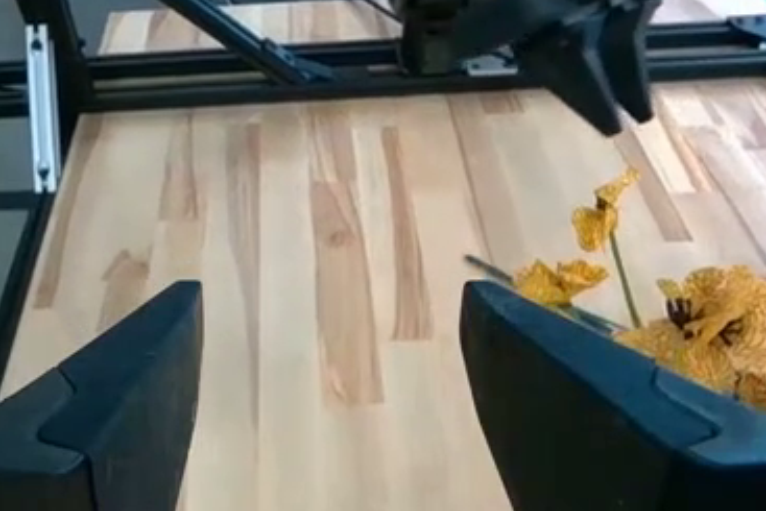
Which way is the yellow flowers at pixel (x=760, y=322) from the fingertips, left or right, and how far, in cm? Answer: right 11.4 centimetres
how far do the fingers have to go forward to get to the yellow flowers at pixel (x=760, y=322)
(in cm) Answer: 5.8 centimetres
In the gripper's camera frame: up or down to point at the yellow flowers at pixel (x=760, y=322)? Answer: down
